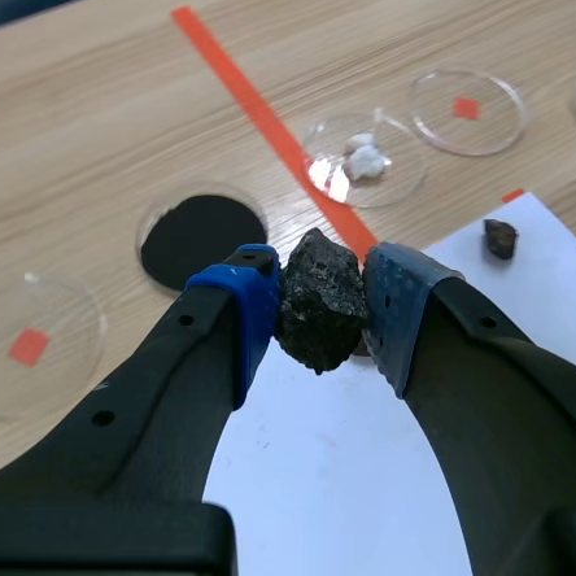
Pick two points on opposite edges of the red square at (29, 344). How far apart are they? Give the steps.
Physical size ≈ 2.2 cm
Endpoints: (19, 362), (39, 329)
Size in pixels = sqrt((39 - 19)^2 + (362 - 329)^2) = 39 px
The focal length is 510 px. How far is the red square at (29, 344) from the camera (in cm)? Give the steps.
Distance = focal length * physical size / size in pixels = 510 * 2.2 / 39 = 28.8 cm
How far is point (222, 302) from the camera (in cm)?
11.0
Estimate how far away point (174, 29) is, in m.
0.454
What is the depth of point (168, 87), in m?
0.418
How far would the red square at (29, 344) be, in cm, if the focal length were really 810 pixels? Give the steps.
Distance = focal length * physical size / size in pixels = 810 * 2.2 / 39 = 45.7 cm
